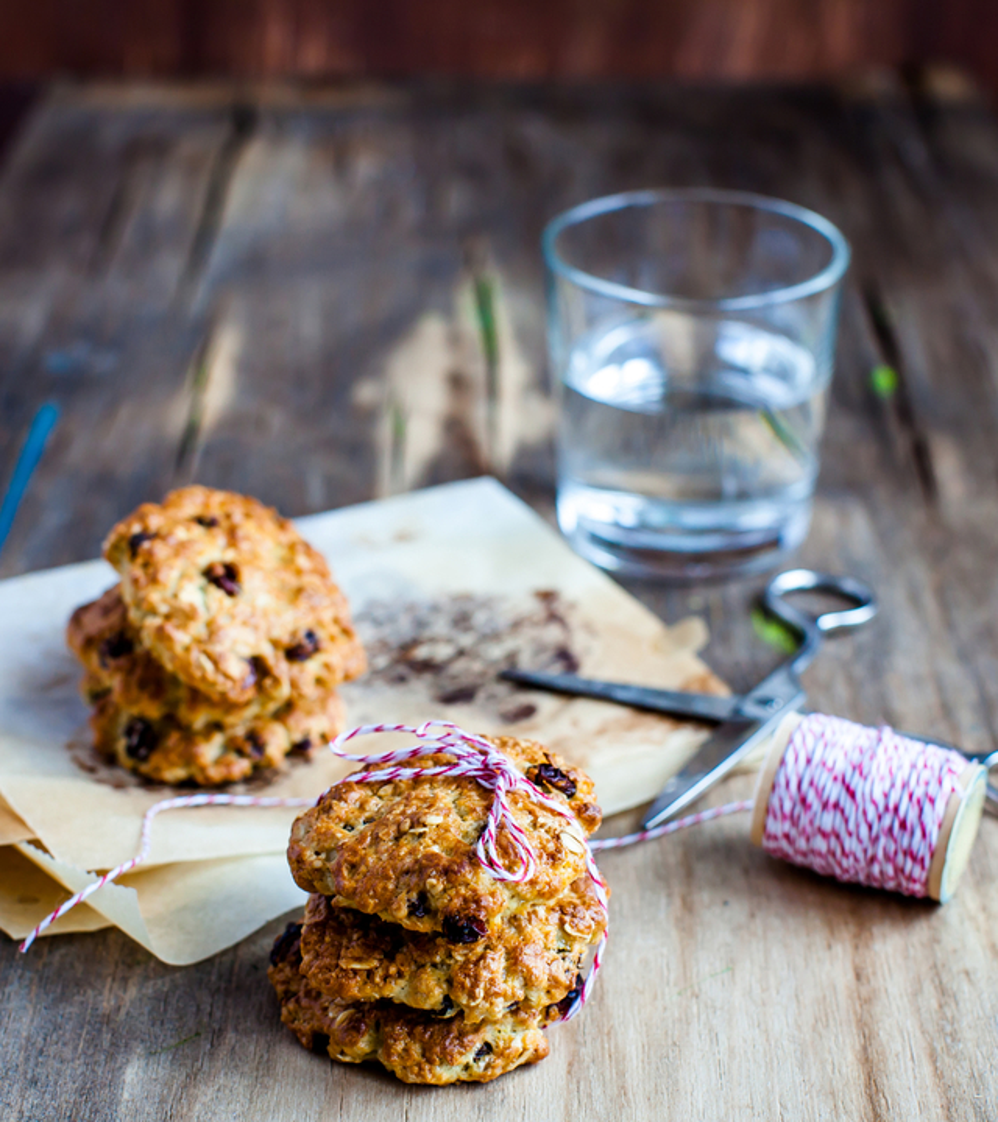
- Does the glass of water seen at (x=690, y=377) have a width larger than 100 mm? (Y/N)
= N
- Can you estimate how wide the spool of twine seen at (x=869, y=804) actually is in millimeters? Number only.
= 36
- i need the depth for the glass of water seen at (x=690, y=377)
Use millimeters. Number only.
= 598
